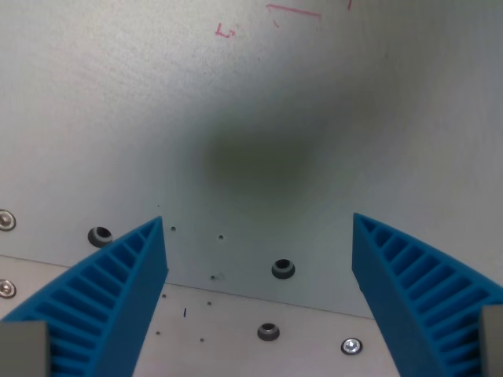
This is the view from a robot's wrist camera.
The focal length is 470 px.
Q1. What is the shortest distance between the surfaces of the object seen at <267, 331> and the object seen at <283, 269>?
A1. About 4cm

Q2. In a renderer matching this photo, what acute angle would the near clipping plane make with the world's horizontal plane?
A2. About 22°

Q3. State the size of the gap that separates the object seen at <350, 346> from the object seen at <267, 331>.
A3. About 5cm

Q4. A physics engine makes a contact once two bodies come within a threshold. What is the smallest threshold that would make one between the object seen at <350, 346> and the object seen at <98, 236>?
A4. About 20cm

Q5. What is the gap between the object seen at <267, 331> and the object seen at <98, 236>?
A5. About 14cm

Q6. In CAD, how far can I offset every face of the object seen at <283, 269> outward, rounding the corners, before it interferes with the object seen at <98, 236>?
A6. About 12cm

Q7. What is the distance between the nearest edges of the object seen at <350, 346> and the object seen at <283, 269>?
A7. About 7cm

